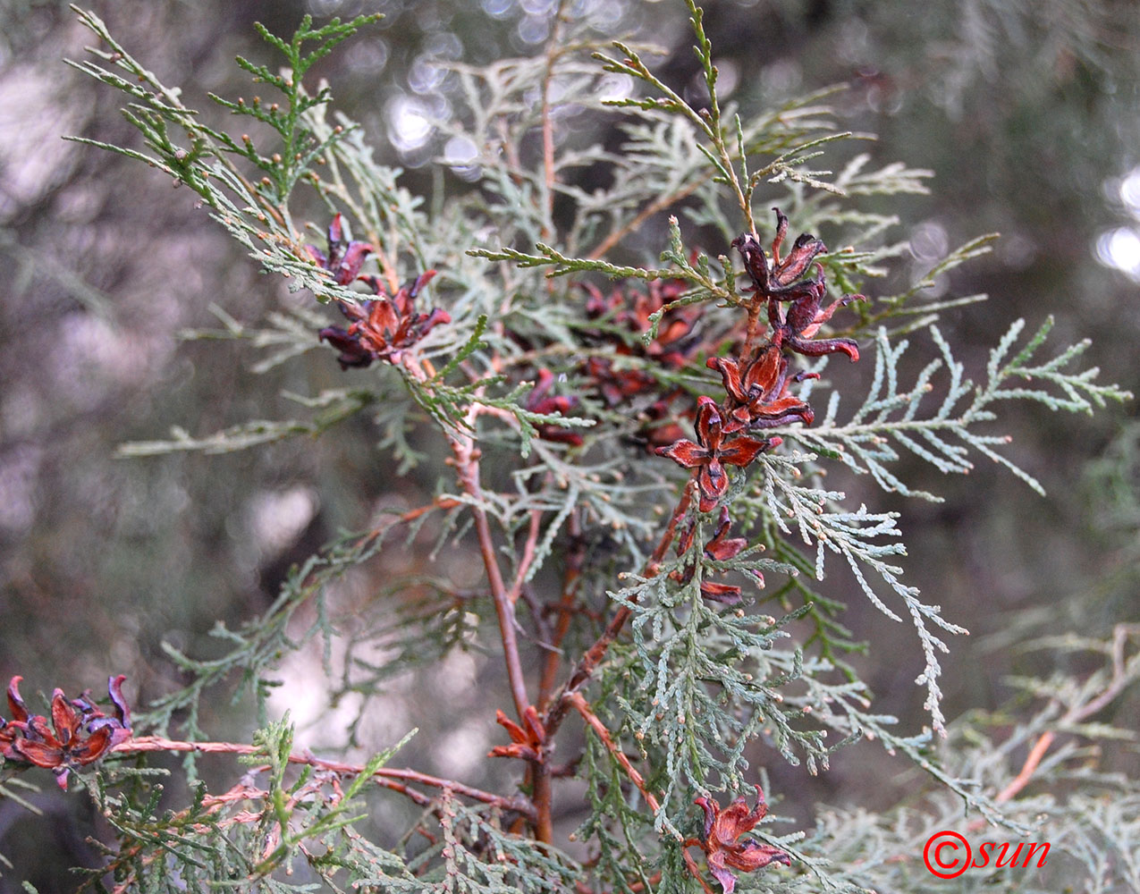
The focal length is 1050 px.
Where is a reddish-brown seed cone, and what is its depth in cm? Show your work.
Position in the image: (713, 453)
Opposite edges: (697, 505), (720, 409)
Apparent span = sqrt((720 - 697)^2 + (505 - 409)^2) = 99 px
Actual span: about 1.8 cm
Distance from the camera = focal length * actual span / apparent span = 1050 * 1.8 / 99 = 19.1 cm
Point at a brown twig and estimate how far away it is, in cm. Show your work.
Position in the image: (489, 560)
Opposite edges: (468, 412), (521, 720)
Apparent span = sqrt((521 - 468)^2 + (720 - 412)^2) = 313 px
Actual span: about 6.9 cm
Distance from the camera = focal length * actual span / apparent span = 1050 * 6.9 / 313 = 23.1 cm
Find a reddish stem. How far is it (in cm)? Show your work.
Position in the image: (333, 766)
Opposite edges: (111, 749), (531, 807)
Apparent span = sqrt((531 - 111)^2 + (807 - 749)^2) = 424 px
Actual span: about 8.5 cm
Distance from the camera = focal length * actual span / apparent span = 1050 * 8.5 / 424 = 21.0 cm
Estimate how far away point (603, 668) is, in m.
0.21
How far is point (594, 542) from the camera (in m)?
0.28
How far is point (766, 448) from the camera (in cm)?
19.0
